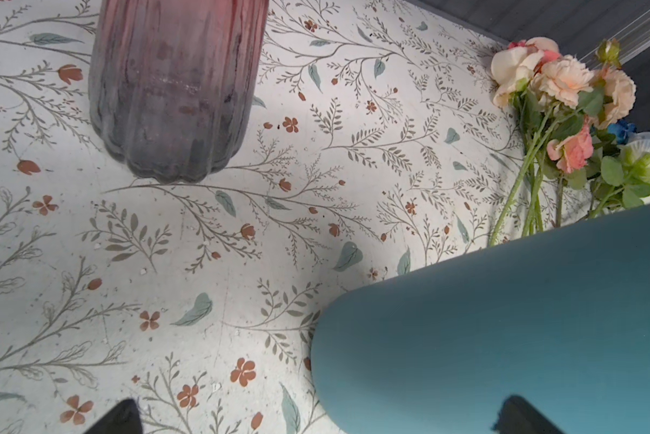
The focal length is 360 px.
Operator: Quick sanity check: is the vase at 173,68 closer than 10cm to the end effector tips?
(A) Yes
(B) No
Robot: (B)
